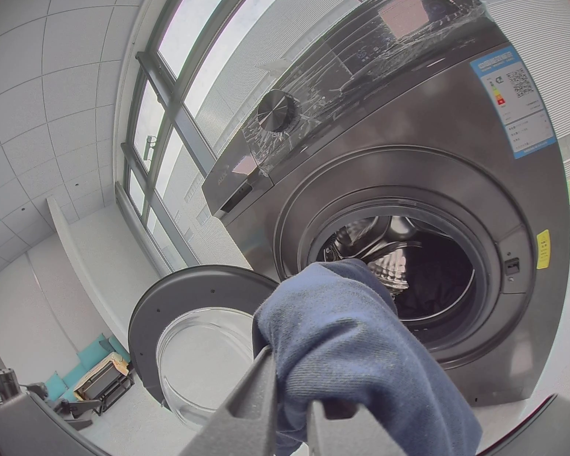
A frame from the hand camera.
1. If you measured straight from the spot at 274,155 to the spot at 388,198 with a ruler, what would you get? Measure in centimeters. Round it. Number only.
17
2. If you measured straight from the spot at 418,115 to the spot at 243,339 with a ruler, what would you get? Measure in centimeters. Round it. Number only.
43
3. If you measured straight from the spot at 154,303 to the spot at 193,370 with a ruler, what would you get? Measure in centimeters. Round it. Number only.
17
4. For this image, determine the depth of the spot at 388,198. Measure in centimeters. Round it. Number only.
23
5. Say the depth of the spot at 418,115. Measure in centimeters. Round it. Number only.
16
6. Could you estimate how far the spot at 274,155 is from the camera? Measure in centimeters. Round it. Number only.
28
